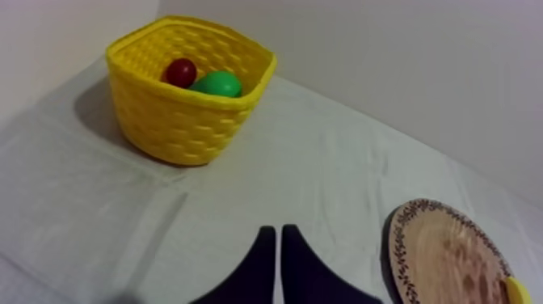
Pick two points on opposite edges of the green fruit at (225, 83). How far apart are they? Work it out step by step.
Real size ≈ 6.3 cm
Endpoints: (198, 79), (242, 86)
Size in pixels = sqrt((242 - 198)^2 + (86 - 79)^2) = 45 px
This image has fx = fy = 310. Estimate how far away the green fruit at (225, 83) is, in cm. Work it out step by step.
Distance from the camera = focal length * real size / size in pixels = 310 * 6.3 / 45 = 43.4 cm
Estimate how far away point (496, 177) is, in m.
0.667
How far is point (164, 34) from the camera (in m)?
0.419
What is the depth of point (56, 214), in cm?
25.1
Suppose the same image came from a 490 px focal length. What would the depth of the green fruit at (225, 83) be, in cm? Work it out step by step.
Distance from the camera = focal length * real size / size in pixels = 490 * 6.3 / 45 = 68.6 cm
